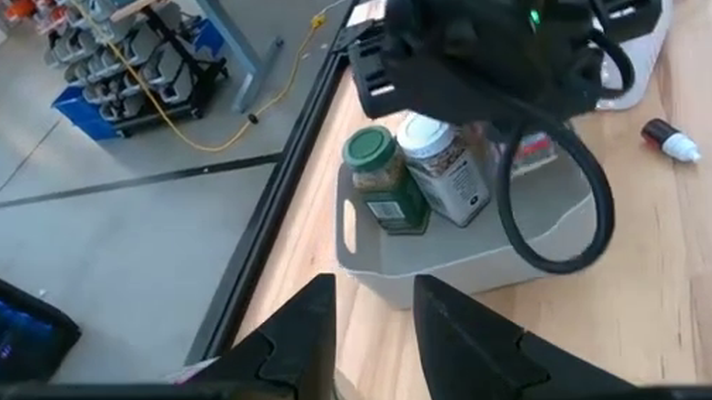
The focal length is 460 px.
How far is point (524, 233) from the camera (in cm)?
38.1
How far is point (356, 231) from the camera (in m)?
0.44
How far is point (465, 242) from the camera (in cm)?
40.6
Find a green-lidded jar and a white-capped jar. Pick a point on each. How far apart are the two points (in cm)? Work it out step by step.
Green-lidded jar: at (386, 187), depth ≈ 38.9 cm
White-capped jar: at (442, 163), depth ≈ 36.8 cm
Offset across the image ≈ 4.7 cm
Depth offset = 38.9 - 36.8 = 2.1 cm
Straight-line distance = sqrt(offset across the image^2 + depth offset^2) = sqrt(4.7^2 + 2.1^2) = 5.1 cm
